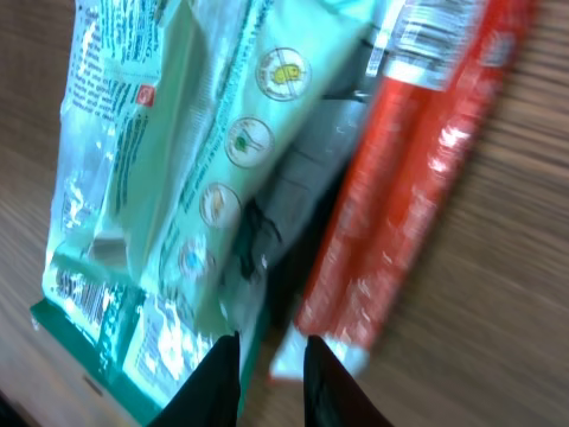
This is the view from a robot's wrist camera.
Is the barcode near 436,21 leftward or rightward of the gripper?
Answer: right
By how much should the gripper move forward to bring its tips level with the barcode near 436,21?
Answer: 2.5 cm
